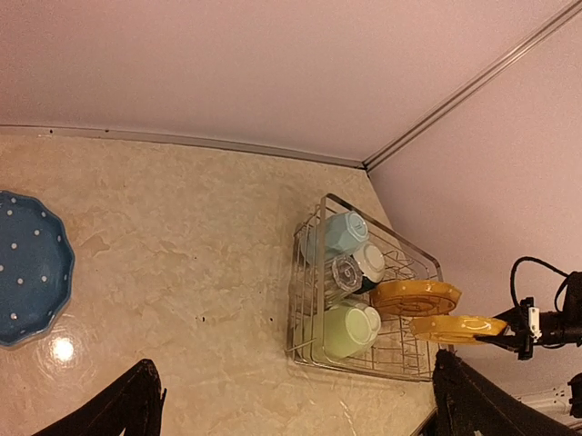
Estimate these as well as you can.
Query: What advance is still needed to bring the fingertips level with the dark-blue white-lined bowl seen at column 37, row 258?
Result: 19.9 cm.
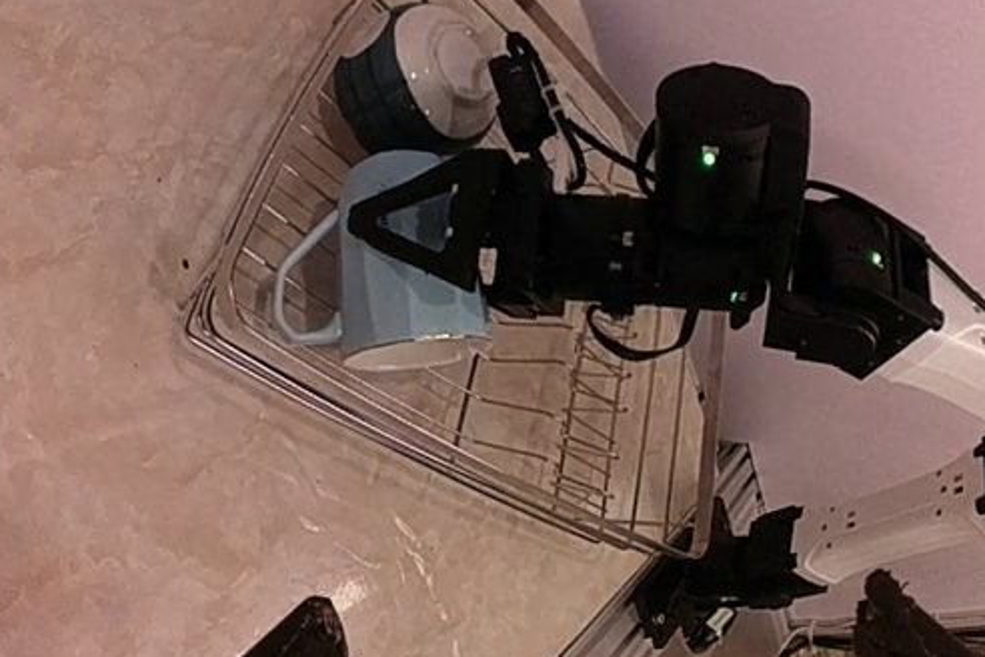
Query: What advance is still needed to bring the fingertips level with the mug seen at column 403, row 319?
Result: 23.2 cm.
